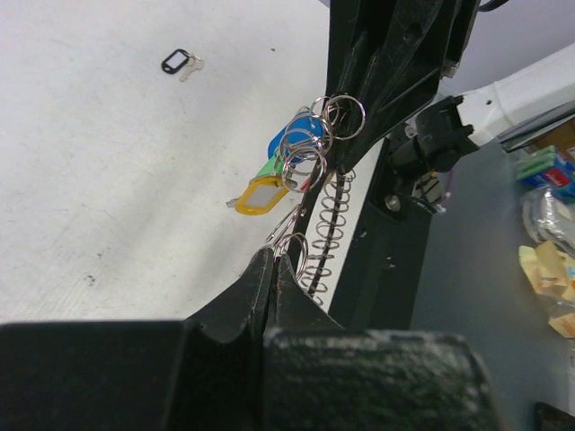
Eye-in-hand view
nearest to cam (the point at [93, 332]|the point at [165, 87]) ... the point at [93, 332]
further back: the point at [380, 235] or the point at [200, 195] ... the point at [380, 235]
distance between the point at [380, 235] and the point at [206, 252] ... 270 mm
